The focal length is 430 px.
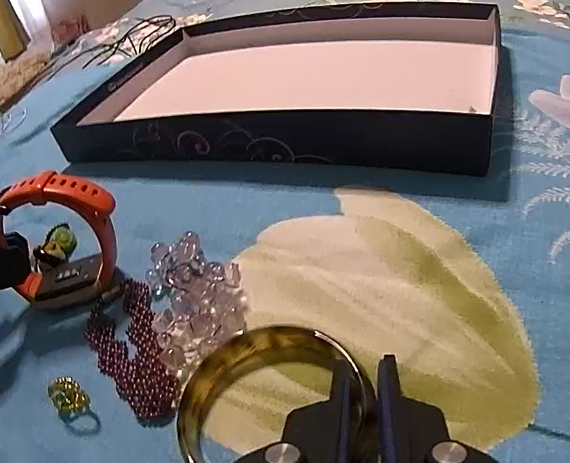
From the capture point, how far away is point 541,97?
0.22m

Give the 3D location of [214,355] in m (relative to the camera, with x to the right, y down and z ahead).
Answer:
(-0.025, 0.042, 0.142)

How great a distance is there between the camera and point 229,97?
301 mm

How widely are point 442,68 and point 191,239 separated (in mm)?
200

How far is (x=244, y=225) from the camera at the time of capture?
7.62 inches

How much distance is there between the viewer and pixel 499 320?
12.6cm

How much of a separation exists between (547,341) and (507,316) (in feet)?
0.05

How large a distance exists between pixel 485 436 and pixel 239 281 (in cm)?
10.8

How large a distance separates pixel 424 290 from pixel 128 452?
119 millimetres

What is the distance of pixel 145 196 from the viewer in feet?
0.78

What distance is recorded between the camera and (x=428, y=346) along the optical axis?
0.13 metres

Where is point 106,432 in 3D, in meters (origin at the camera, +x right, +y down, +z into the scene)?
(-0.068, 0.070, 0.135)

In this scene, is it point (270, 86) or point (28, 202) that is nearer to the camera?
point (28, 202)

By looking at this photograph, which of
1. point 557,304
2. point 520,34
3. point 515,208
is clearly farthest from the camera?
point 520,34

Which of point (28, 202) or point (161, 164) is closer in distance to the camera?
point (28, 202)

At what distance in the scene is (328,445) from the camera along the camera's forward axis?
0.08 m

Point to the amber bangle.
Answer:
(218, 378)

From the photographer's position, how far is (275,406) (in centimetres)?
12.7
